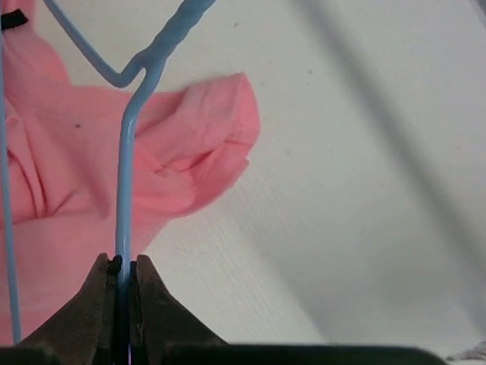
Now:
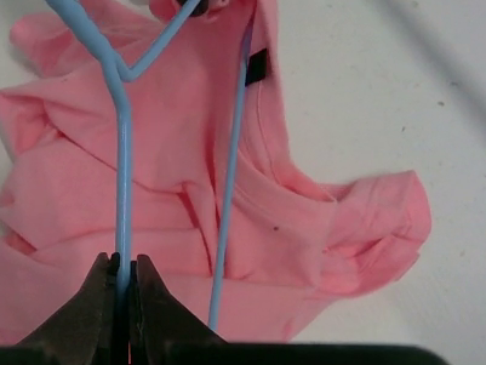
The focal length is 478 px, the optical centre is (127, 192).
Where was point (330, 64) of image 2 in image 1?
out of view
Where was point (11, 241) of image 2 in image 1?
out of view
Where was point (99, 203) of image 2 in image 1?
out of view
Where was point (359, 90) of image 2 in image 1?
out of view
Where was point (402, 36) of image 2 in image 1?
out of view
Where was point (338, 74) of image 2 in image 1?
out of view
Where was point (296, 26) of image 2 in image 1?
out of view
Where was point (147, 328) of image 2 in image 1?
on the gripper
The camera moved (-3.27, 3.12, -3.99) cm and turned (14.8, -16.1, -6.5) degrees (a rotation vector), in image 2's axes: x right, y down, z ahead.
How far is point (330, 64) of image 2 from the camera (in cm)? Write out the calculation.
In image 1: out of view, so can't triangulate
Estimated depth ~ 40.6 cm
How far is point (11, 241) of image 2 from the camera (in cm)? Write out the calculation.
In image 1: out of view, so can't triangulate
Estimated depth ~ 28.0 cm
